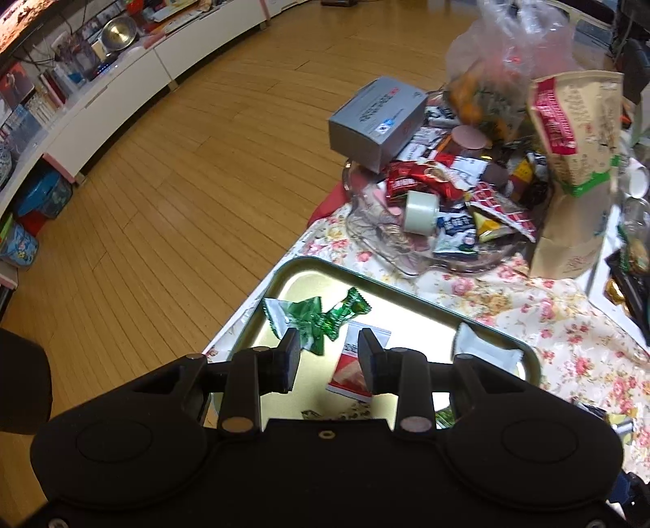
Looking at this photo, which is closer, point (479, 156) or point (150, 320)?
point (479, 156)

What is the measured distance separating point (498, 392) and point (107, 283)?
1033 mm

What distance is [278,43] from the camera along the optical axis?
4.161ft

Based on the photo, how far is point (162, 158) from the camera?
985 mm

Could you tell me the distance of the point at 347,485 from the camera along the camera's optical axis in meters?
0.044

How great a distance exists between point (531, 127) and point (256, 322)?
0.403 metres

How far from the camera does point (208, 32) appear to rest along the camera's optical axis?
3.782ft

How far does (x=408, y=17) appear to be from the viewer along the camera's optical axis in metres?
1.272

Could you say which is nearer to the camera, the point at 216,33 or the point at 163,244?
the point at 163,244

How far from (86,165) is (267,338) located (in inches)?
58.83

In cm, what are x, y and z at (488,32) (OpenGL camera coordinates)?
(14.9, 21.7, -19.0)

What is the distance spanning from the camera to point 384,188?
0.362 metres

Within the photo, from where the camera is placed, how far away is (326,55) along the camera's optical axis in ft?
3.690

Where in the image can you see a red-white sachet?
(354, 366)

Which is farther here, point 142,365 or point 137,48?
point 137,48

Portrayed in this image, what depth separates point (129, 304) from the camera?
2.400 feet

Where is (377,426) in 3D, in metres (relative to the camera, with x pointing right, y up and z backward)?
(0.011, -0.037, -0.062)

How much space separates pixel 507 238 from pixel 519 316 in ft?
0.280
